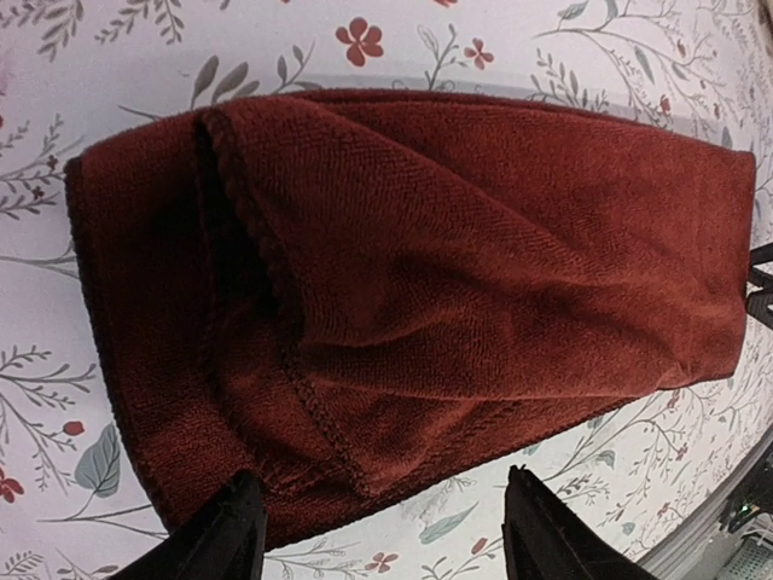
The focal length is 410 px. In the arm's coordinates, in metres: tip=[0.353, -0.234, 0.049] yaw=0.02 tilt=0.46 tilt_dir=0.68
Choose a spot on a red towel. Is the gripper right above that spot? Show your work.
Red towel: at (355, 295)
Where the gripper would land: (345, 429)
Gap right in the picture: about -0.001 m
Gap up in the picture: about 0.047 m
Picture right, in the arm's axes = (cos(yaw), sin(yaw)) = (cos(0.02), sin(0.02)) = (1.000, 0.020)
Picture up, in the arm's axes = (-sin(yaw), cos(yaw)) = (-0.020, 1.000)
Move = gap right * picture right + gap up * picture up = -0.001 * (1.000, 0.020) + 0.047 * (-0.020, 1.000) = (-0.002, 0.047) m
New position = tip + move = (0.353, -0.234) + (-0.002, 0.047) = (0.351, -0.187) m
Length of the move = sqrt((-0.002)^2 + 0.047^2) = 0.047 m
Lined up (within 0.02 m)? 0.047 >= 0.02, so no
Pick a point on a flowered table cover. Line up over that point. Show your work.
Flowered table cover: at (89, 69)
Where the gripper would land: (345, 429)
Gap right in the picture: about -0.077 m
Gap up in the picture: about 0.115 m
Picture right, in the arm's axes = (cos(yaw), sin(yaw)) = (cos(0.02), sin(0.02)) = (1.000, 0.020)
Picture up, in the arm's axes = (-sin(yaw), cos(yaw)) = (-0.020, 1.000)
Move = gap right * picture right + gap up * picture up = -0.077 * (1.000, 0.020) + 0.115 * (-0.020, 1.000) = (-0.079, 0.113) m
New position = tip + move = (0.353, -0.234) + (-0.079, 0.113) = (0.274, -0.121) m
Length of the move = sqrt((-0.079)^2 + 0.113^2) = 0.138 m
Already lined up (within 0.02 m)? 0.138 >= 0.02, so no
